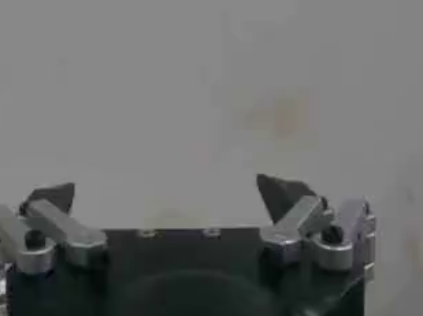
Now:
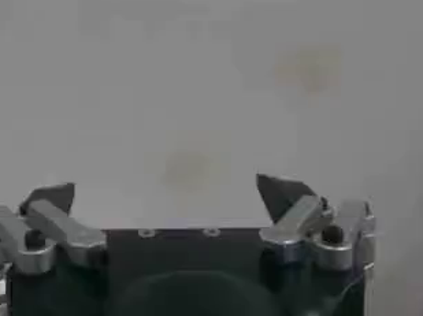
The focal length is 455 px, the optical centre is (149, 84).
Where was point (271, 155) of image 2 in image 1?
[252, 208]
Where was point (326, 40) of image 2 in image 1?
[292, 90]
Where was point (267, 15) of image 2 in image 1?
[233, 71]
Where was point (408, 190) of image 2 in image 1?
[389, 230]
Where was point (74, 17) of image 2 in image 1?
[44, 88]
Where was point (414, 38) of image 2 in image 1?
[375, 81]
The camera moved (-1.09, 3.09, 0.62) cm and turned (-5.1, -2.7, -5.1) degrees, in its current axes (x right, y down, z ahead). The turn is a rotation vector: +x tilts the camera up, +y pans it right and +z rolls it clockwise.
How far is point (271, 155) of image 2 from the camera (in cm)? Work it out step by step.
Same point in image 1: (252, 208)
Lens distortion: small
With the camera's turn undone = (252, 208) rotated by (5.1, 2.7, 5.1) degrees = (263, 176)
Shift in y = 176 - 155 = 21 px
Pixels from centre = 176 - 84 = 92 px
Depth = (focal length × move down - pixels from centre × move ahead) / shift = (455 × 3.09 - 92 × 0.62) / 21 = (1405.95 - 57.04) / 21 = 1348.91 / 21 = 64.2 cm
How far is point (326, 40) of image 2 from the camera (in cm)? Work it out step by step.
Same point in image 1: (292, 90)
Lens distortion: small
With the camera's turn undone = (292, 90) rotated by (5.1, 2.7, 5.1) degrees = (317, 63)
Shift in y = 63 - 40 = 23 px
Pixels from centre = 63 - 84 = -21 px
Depth = (focal length × move down - pixels from centre × move ahead) / shift = (455 × 3.09 - (-21) × 0.62) / 23 = (1405.95 - (-13.02)) / 23 = 1418.97 / 23 = 61.7 cm
